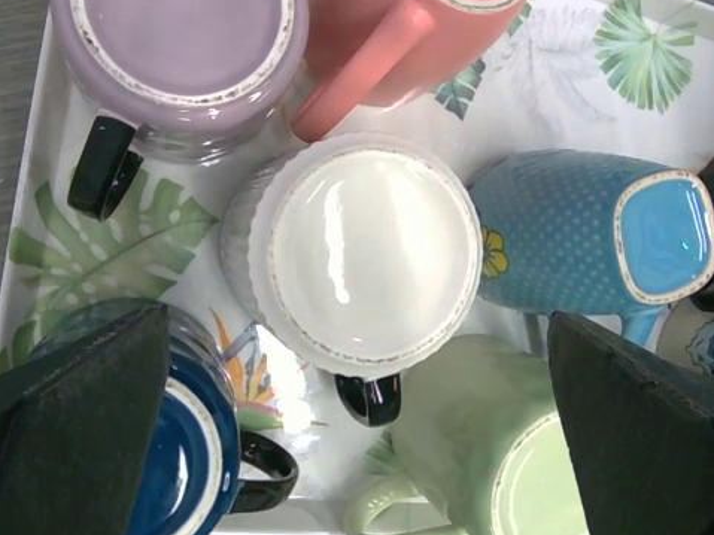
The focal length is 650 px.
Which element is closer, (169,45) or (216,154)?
(169,45)

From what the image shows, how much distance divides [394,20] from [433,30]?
15 millimetres

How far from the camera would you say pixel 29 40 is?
10.68 inches

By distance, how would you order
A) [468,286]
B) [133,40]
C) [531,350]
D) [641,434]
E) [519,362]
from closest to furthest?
1. [641,434]
2. [133,40]
3. [468,286]
4. [519,362]
5. [531,350]

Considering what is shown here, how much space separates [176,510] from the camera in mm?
217

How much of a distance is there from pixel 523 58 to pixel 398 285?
0.181 m

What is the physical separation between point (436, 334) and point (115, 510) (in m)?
0.130

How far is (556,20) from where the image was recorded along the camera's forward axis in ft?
1.122

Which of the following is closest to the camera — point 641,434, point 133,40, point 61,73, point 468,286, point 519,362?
point 641,434

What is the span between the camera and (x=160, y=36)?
202mm

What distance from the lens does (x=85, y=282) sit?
0.282 meters

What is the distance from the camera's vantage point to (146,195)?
286mm

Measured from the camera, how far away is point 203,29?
0.206 m

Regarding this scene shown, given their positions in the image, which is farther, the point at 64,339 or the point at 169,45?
the point at 64,339

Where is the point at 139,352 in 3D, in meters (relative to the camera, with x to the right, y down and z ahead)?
(-0.044, 0.017, 0.131)

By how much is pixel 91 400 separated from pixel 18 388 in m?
0.015

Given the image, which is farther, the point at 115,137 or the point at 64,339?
the point at 64,339

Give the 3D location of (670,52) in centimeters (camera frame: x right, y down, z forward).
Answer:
(18.4, -12.6, 36.8)

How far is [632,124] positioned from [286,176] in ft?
0.792

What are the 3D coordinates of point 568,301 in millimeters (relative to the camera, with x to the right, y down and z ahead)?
(89, 14, 268)

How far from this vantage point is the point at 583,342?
0.125 meters

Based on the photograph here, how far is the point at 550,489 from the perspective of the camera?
25.5 centimetres

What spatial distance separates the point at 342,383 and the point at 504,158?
134 mm
